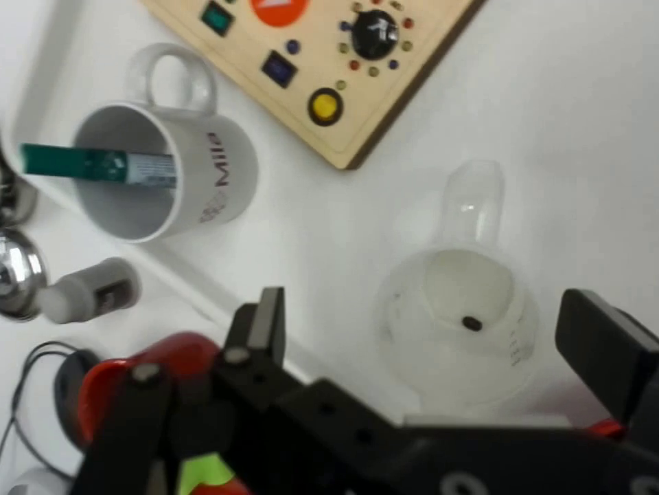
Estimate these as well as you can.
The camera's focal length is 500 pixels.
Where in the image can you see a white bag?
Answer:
white bag not visible
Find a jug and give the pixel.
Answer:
<461, 350>
